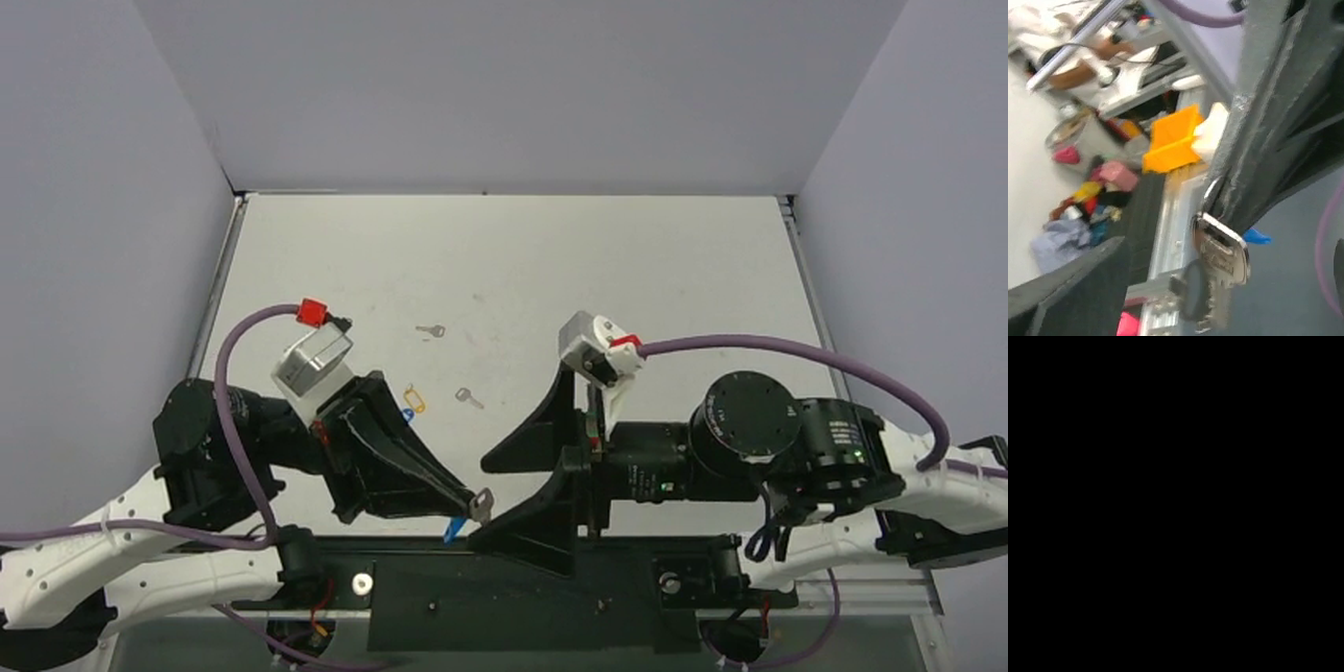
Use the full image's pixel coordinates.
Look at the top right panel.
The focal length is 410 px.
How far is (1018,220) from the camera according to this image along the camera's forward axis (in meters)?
2.479

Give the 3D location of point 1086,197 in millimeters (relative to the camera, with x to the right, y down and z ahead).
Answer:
(-536, 186, 2623)

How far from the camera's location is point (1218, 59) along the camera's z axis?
0.714 m

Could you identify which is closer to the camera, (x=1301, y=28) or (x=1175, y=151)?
(x=1301, y=28)

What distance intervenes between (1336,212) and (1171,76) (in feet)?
2.611

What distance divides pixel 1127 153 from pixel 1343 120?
2.717 metres

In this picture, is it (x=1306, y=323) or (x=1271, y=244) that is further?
(x=1271, y=244)

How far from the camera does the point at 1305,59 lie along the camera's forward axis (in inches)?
5.04

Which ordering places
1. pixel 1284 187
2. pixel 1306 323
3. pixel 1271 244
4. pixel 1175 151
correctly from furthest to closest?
pixel 1175 151
pixel 1271 244
pixel 1306 323
pixel 1284 187

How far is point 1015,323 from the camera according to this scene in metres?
0.078

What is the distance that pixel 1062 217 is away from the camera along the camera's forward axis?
253.6cm

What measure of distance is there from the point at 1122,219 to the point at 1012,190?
63.8cm

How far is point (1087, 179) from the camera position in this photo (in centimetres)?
286.9

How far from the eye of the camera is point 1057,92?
9.833ft

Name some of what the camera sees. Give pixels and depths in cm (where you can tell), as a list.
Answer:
- keyring (1212,219)
- silver key (1222,260): 12.7 cm

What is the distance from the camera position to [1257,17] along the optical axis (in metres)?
0.138

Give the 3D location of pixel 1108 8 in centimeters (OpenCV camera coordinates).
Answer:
(-12.3, -29.9, 82.1)

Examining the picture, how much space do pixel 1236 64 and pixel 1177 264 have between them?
1.349 feet
